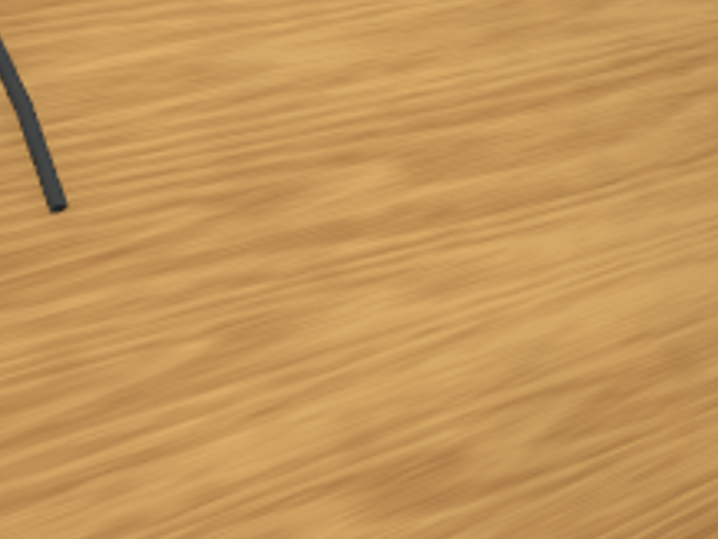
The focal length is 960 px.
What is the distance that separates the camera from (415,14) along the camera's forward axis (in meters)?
0.303

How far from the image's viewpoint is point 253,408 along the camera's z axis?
0.746 feet

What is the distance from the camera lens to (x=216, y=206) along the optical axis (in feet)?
0.802

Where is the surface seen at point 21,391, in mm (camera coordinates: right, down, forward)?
(-74, 27, 203)

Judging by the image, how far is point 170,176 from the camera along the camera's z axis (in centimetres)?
24.1

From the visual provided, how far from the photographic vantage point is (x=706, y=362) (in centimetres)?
29.8

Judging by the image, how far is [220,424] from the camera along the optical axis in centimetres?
22.2

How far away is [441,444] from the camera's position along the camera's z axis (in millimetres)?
247

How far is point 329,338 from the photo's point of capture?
244 millimetres

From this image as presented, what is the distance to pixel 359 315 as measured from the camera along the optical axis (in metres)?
0.251
